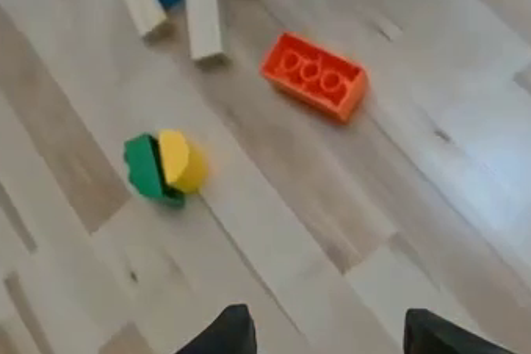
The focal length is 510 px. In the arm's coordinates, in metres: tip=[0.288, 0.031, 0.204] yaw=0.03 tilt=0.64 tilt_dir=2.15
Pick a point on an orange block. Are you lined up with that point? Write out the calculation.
Orange block: pixel (306, 71)
Going straight down, the gripper lands at: (432, 331)
Gap right in the picture ≈ -0.070 m
Gap up in the picture ≈ 0.166 m
Picture right, in the arm's axes = (cos(yaw), sin(yaw)) = (cos(0.03), sin(0.03)) = (1.000, 0.030)
Picture up, in the arm's axes = (-sin(yaw), cos(yaw)) = (-0.030, 1.000)
Move = gap right · picture right + gap up · picture up = -0.070 · (1.000, 0.030) + 0.166 · (-0.030, 1.000) = (-0.075, 0.164) m
New position = tip + move = (0.288, 0.031) + (-0.075, 0.164) = (0.213, 0.195) m
Distance to move = √((-0.075)² + 0.164²) = 0.180 m
Lined up (within 0.02 m)? 0.180 ≥ 0.02, so no
